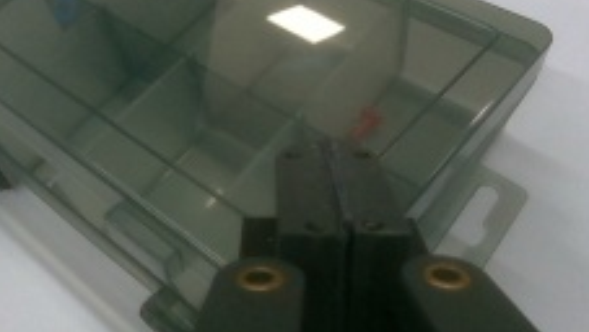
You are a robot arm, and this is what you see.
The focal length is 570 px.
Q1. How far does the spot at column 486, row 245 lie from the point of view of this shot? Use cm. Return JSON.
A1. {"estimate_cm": 19.8}

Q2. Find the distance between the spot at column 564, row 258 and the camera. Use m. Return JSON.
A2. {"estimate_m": 0.194}

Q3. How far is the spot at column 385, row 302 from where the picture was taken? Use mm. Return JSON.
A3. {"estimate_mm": 79}

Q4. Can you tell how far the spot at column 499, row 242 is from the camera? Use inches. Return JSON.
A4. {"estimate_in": 7.8}

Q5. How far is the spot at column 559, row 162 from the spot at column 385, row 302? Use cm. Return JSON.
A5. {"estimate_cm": 16.0}

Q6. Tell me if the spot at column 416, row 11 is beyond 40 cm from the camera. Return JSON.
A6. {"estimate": false}

